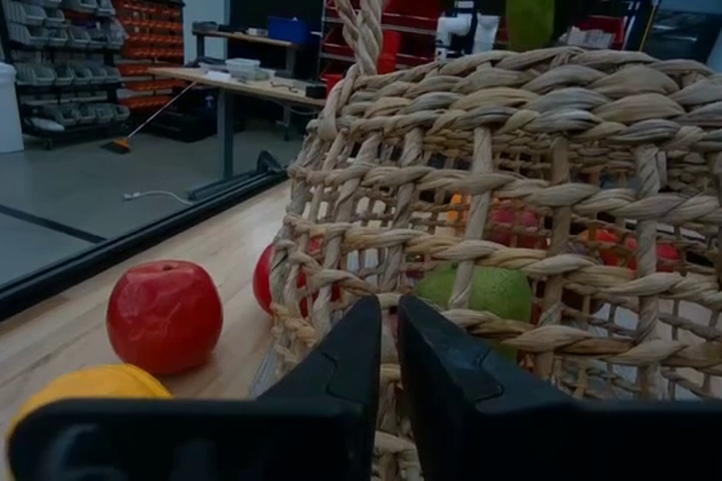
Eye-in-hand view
Query: If the image were mistakenly rotated a full 360 degrees, which side of centre would the red apple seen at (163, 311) land on, left or right?
[a] right
[b] left
Result: b
Query: If the left side of the image is trimmed away right up to the gripper, is the red apple removed?
[a] no
[b] yes
Result: b
